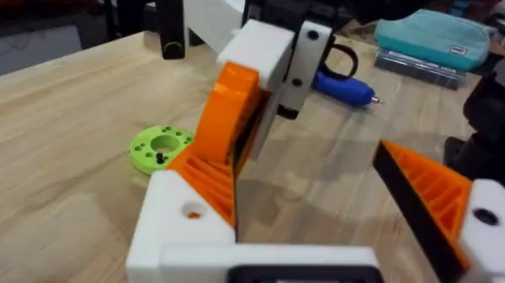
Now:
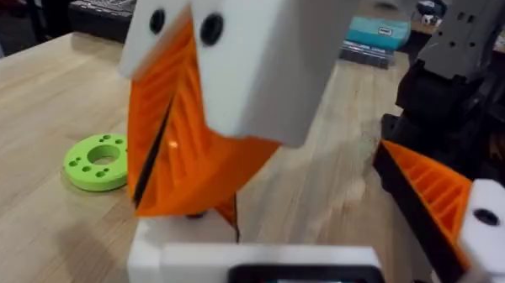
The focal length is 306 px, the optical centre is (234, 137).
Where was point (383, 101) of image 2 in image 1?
[449, 123]
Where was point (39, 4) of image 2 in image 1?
[115, 4]
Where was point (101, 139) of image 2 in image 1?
[163, 130]
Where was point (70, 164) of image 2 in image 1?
[135, 148]
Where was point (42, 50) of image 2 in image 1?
[118, 45]
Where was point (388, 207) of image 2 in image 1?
hidden
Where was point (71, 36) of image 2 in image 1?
[144, 34]
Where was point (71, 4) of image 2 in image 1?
[147, 5]
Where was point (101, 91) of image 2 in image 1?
[166, 86]
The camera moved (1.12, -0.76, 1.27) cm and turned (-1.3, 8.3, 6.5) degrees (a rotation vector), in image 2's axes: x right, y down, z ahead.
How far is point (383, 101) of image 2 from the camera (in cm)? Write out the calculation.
Same point in image 1: (449, 123)
Lens distortion: small
With the camera's turn undone = (449, 123) rotated by (1.3, -8.3, -6.5) degrees = (386, 98)
Parallax in x = 386 − 383 = 3 px, too small to triangulate
Depth ≈ 61.3 cm
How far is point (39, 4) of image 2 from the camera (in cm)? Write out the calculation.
Same point in image 1: (115, 4)
Lens distortion: small
With the camera's turn undone = (115, 4) rotated by (1.3, -8.3, -6.5) degrees = (43, 3)
Parallax in x = 43 − 39 = 4 px, too small to triangulate
Depth ≈ 240.3 cm
